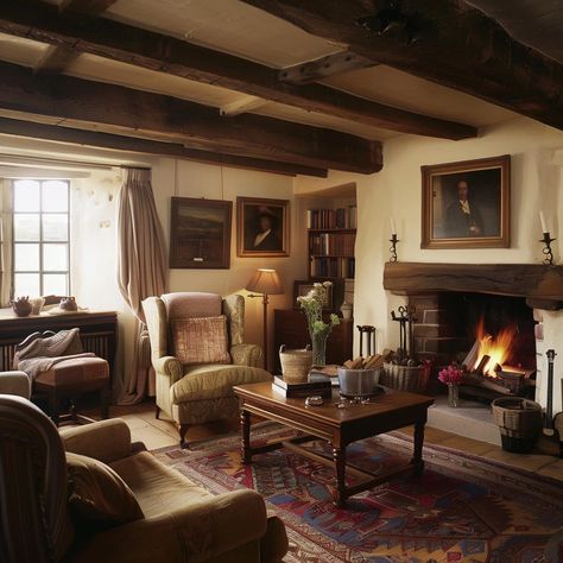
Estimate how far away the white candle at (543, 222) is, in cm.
399.1
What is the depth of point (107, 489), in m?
1.648
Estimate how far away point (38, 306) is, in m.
4.908
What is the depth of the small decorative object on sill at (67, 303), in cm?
505.9
